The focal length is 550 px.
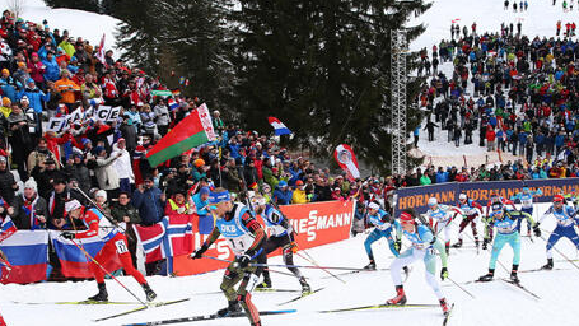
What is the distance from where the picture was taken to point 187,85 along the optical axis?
35001 mm

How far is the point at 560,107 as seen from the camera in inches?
1392

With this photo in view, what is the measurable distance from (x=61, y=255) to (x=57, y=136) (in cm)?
310

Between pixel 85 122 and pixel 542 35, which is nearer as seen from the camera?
pixel 85 122

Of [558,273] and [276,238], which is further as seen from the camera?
[558,273]

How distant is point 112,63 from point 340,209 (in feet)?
32.7

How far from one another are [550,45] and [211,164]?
114ft

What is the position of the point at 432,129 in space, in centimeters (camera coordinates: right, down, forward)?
(902, -213, 3557)

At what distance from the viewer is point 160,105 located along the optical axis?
16.0 m

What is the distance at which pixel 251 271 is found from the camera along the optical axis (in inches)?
305

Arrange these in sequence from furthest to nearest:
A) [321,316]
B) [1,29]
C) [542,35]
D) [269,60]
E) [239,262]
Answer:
[542,35], [269,60], [1,29], [321,316], [239,262]

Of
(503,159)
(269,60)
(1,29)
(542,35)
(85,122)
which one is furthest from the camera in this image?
(542,35)

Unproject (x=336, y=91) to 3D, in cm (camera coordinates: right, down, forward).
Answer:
(234, -362, 2803)

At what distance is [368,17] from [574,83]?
16204 millimetres

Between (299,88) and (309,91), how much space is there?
88cm

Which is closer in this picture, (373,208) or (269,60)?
(373,208)

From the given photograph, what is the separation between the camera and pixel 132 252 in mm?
11644

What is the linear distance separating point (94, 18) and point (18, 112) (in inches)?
1508

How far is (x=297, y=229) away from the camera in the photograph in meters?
15.8

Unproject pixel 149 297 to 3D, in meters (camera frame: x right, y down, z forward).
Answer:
(-2.53, 2.42, 9.67)

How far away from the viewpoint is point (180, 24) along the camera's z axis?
37.0 metres

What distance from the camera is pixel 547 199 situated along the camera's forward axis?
30726 millimetres

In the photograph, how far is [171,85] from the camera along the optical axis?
35778 millimetres
